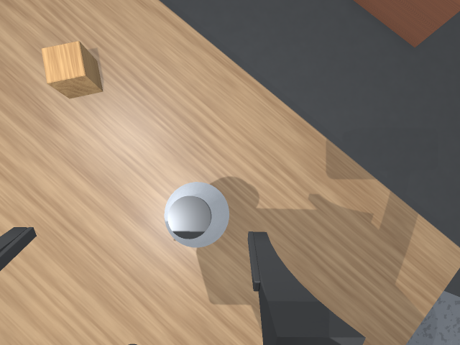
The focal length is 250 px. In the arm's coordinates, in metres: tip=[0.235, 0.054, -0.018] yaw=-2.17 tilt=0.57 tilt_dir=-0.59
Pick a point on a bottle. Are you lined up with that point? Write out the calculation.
Bottle: pixel (196, 214)
Spot straight below the gripper: (171, 222)
Offset right in the picture ≈ 0.017 m
Offset up in the picture ≈ 0.005 m
Picture right, in the arm's axes = (cos(yaw), sin(yaw)) = (cos(-2.17), sin(-2.17)) = (-0.564, -0.826)
Picture up, in the arm's axes = (-sin(yaw), cos(yaw)) = (0.826, -0.564)
Move = offset right × picture right + offset up × picture up = 0.017 × (-0.564, -0.826) + 0.005 × (0.826, -0.564) = (-0.005, -0.017) m
New position = tip + move = (0.235, 0.054) + (-0.005, -0.017) = (0.230, 0.037) m
Length of the move = √((-0.005)² + (-0.017)²) = 0.018 m
Lined up (within 0.02 m)? 0.018 < 0.02, so yes
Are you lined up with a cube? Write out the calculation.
Cube: pixel (72, 70)
Spot straight below the gripper: (171, 222)
Offset right in the picture ≈ -0.154 m
Offset up in the picture ≈ 0.172 m
Picture right, in the arm's axes = (cos(yaw), sin(yaw)) = (cos(-2.17), sin(-2.17)) = (-0.564, -0.826)
Picture up, in the arm's axes = (-sin(yaw), cos(yaw)) = (0.826, -0.564)
Move = offset right × picture right + offset up × picture up = -0.154 × (-0.564, -0.826) + 0.172 × (0.826, -0.564) = (0.229, 0.030) m
New position = tip + move = (0.235, 0.054) + (0.229, 0.030) = (0.464, 0.084) m
Length of the move = √(0.229² + 0.030²) = 0.231 m
Lined up (within 0.02 m)? 0.231 ≥ 0.02, so no
